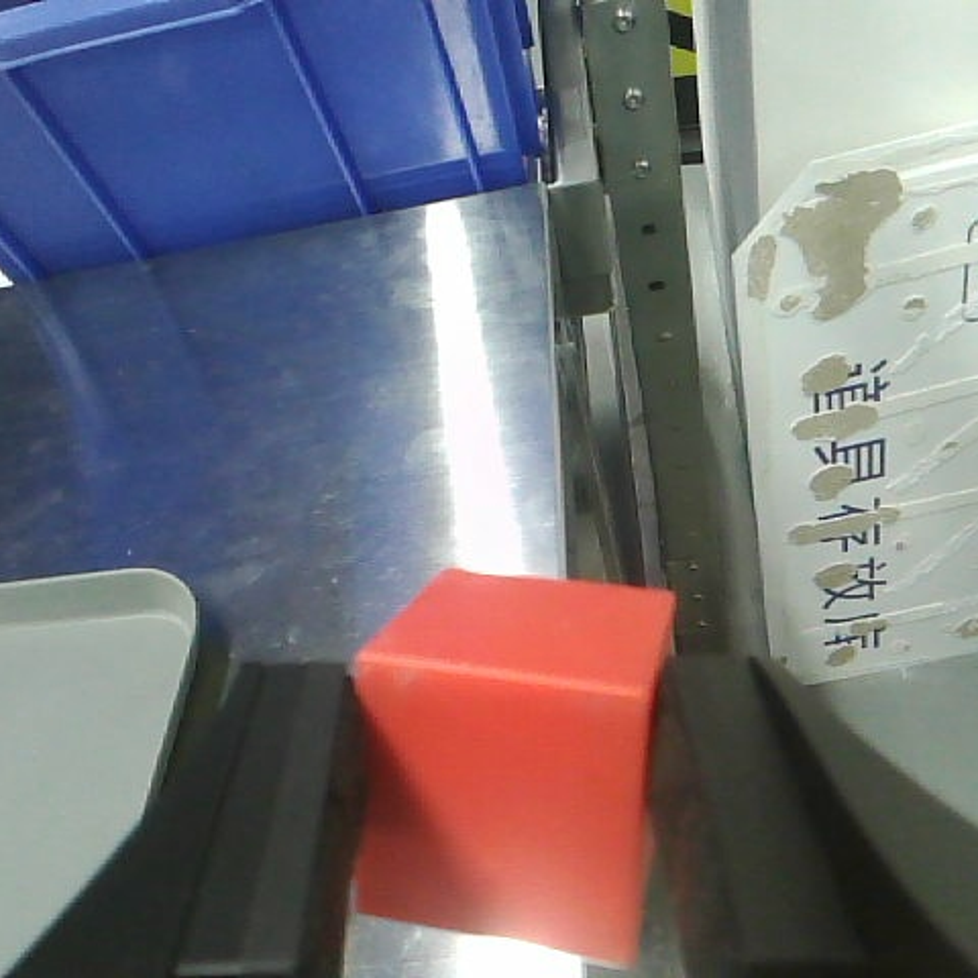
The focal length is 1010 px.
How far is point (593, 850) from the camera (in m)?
0.110
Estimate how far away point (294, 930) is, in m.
0.073
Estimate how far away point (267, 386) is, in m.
0.442
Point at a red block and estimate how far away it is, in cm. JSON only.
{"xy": [510, 816], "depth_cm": 11.0}
